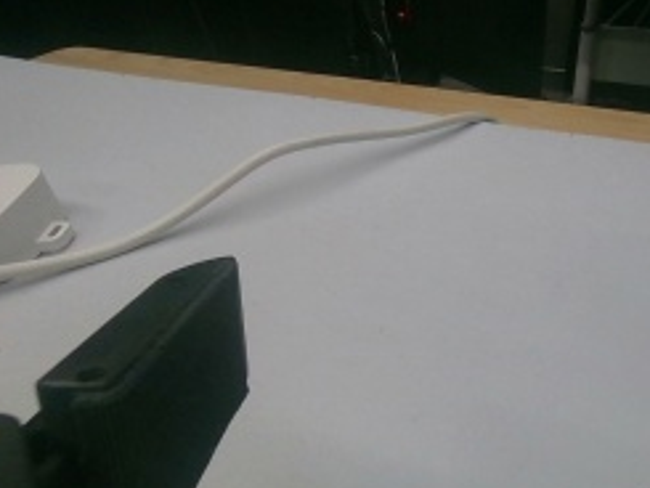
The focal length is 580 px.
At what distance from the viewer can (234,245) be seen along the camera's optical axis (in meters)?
0.306

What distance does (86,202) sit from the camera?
0.361 metres

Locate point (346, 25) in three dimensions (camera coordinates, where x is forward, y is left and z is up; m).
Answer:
(1.693, -0.067, 0.639)

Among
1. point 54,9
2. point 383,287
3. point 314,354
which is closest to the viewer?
point 314,354

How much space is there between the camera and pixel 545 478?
0.174m

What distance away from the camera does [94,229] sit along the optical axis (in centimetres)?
33.6

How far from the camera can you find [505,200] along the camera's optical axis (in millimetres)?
310

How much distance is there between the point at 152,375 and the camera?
0.069 m

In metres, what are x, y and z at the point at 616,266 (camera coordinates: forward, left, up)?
(0.253, -0.136, -0.011)

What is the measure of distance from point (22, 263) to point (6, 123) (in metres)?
0.238

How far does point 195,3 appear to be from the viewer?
160.8 cm

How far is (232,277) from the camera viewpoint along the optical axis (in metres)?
0.092

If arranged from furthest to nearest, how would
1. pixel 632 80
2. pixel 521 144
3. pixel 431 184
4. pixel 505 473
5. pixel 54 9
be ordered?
pixel 632 80 → pixel 54 9 → pixel 521 144 → pixel 431 184 → pixel 505 473

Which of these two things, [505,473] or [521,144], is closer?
[505,473]

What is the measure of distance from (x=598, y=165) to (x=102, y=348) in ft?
1.076

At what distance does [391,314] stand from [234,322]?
161 mm

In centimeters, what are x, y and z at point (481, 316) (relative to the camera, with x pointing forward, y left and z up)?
(23.9, -6.7, -3.1)

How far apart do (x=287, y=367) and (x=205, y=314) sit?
0.153 metres

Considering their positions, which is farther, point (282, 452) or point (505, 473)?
point (282, 452)

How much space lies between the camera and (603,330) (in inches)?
8.74

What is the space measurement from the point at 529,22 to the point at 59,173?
180.7cm

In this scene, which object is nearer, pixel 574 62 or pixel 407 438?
pixel 407 438

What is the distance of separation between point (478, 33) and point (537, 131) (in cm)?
180.3
